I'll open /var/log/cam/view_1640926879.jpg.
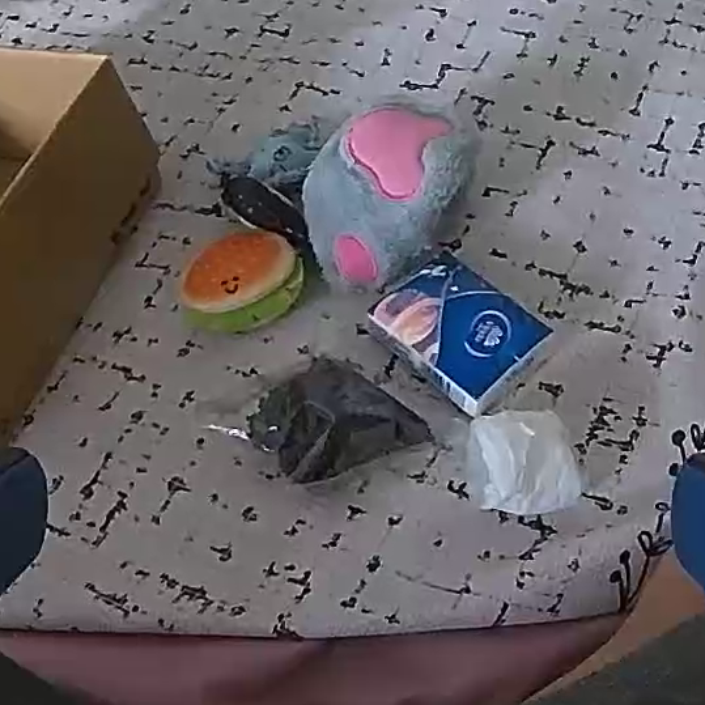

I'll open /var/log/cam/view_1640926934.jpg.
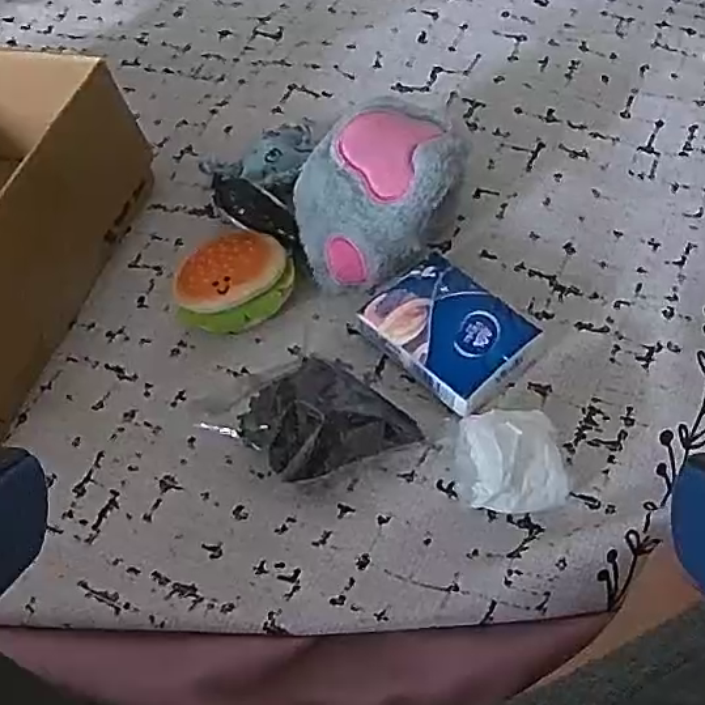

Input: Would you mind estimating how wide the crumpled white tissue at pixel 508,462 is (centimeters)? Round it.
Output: 5 centimeters
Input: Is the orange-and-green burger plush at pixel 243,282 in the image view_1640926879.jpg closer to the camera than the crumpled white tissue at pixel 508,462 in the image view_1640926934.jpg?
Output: No
